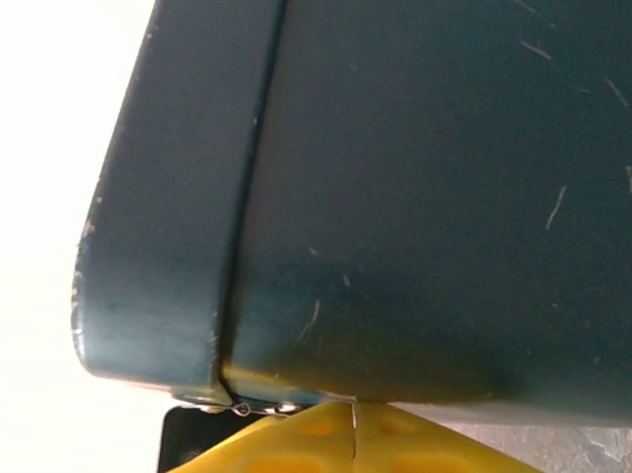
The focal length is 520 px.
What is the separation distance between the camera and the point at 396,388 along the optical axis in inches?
2.73

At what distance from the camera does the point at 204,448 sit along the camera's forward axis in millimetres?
193

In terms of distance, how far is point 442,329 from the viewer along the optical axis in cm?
6.3

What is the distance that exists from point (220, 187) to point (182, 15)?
2.5 cm

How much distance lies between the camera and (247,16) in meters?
0.070

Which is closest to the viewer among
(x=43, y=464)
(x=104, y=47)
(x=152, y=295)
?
(x=152, y=295)

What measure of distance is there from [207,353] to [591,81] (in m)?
0.065

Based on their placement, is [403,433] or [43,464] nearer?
[403,433]

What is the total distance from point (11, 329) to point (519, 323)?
0.872m

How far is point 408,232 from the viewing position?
6.5 cm

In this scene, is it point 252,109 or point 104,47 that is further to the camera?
point 104,47

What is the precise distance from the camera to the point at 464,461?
0.228 feet

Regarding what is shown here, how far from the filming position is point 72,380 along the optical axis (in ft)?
2.501

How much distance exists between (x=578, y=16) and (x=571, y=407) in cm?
5.7

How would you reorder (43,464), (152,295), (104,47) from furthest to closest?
(43,464) → (104,47) → (152,295)

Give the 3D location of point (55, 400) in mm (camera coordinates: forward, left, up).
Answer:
(749, 359, -226)

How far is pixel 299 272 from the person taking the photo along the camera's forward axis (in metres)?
0.063

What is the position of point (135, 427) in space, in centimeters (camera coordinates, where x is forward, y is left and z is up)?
(73.8, 24.7, -26.2)

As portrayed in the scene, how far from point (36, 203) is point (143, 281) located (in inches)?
30.47

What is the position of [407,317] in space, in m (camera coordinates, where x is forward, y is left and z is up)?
(0.063, -0.011, -0.010)

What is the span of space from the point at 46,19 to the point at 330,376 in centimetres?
54.7

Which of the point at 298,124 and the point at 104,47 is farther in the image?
the point at 104,47

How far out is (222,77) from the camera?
6.8 cm
